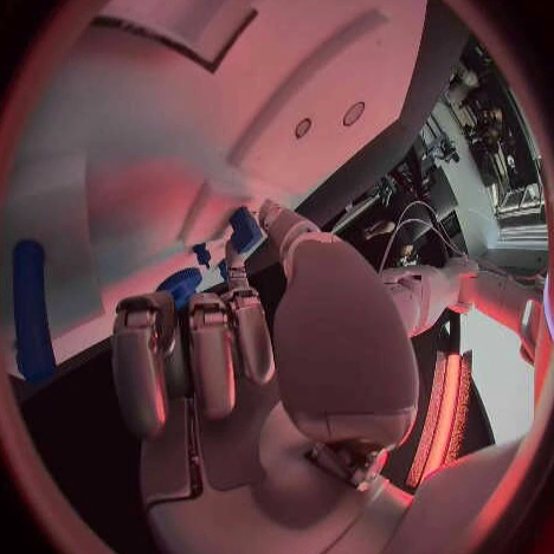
Prompt: Need the closer of pixel (306,169) and pixel (187,237) to the camera.
Options: pixel (187,237) | pixel (306,169)
Response: pixel (187,237)

Prompt: Quick one: depth of pixel (216,200)?
Options: 18.2 cm | 9.8 cm
Response: 9.8 cm

Prompt: I'm trying to tell which is farther from the camera, pixel (192,180) or pixel (160,277).
Options: pixel (160,277) | pixel (192,180)
Response: pixel (160,277)

Prompt: dist pixel (187,237) to pixel (160,277)?
Options: 1.4 cm | 6.6 cm | 3.0 cm
Response: 6.6 cm

Prompt: Checking: how far is pixel (274,192) from my camera right now?
Options: 7.0 cm | 14.2 cm
Response: 14.2 cm

Prompt: From the camera, how far is pixel (174,256)?
Options: 3.7 cm | 12.8 cm | 23.7 cm | 6.9 cm
Response: 12.8 cm

Prompt: How far off is pixel (216,200) from pixel (274,192)?
Options: 6.3 cm | 3.4 cm
Response: 6.3 cm

Prompt: What is the direct line distance between pixel (306,169) and pixel (192,180)?
Options: 5.1 cm | 2.4 cm | 10.5 cm
Response: 10.5 cm

